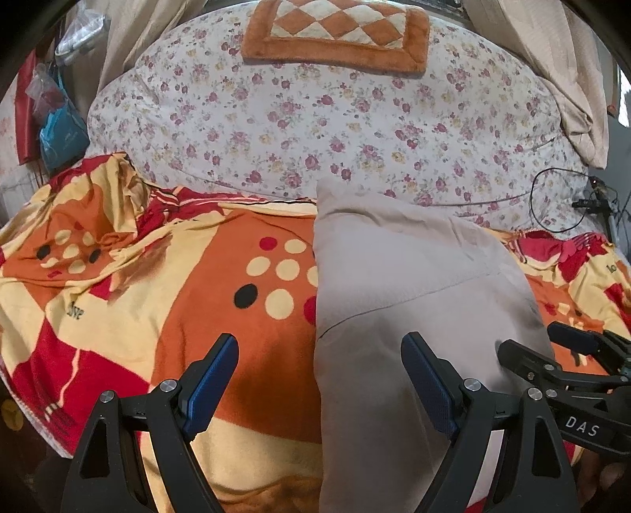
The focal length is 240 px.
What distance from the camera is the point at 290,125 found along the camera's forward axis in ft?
1.70

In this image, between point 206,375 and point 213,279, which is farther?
point 213,279

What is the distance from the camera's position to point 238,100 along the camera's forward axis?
1.713 feet

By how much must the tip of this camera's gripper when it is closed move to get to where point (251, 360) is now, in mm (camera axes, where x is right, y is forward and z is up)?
(-81, 149, -74)

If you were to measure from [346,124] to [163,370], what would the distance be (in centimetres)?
59.6

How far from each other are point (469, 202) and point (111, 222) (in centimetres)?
90.6

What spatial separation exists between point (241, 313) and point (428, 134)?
578mm

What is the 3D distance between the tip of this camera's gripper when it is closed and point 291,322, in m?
0.20

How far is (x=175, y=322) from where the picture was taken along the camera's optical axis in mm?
299

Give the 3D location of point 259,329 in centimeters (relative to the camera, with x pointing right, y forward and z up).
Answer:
(-7.8, 31.4, -7.8)

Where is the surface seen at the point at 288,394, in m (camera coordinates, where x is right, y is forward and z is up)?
(-0.034, 0.252, -0.139)

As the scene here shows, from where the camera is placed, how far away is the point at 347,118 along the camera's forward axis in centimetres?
50.9

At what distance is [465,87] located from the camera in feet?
1.58

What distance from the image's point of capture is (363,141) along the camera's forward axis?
517 mm

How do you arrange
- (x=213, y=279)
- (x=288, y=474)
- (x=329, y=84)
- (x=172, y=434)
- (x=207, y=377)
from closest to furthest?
(x=172, y=434) < (x=207, y=377) < (x=288, y=474) < (x=213, y=279) < (x=329, y=84)

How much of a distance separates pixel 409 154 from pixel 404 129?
69 millimetres

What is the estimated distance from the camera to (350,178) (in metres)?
0.52

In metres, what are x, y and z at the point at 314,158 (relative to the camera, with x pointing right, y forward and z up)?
(-0.010, 0.524, 0.252)

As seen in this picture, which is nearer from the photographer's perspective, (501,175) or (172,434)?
(172,434)

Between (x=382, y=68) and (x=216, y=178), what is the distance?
0.54m

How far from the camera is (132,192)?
0.50m

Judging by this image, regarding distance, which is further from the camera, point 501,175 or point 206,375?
point 501,175

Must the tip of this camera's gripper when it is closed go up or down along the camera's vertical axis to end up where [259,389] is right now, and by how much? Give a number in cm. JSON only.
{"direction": "down", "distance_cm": 9.9}

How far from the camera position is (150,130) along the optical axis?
0.53 m

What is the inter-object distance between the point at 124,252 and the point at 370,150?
0.59 meters

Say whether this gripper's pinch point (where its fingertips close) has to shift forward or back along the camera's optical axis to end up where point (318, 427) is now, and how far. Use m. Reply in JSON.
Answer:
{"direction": "forward", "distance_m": 0.095}

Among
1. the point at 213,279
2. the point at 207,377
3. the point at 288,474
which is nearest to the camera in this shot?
the point at 207,377
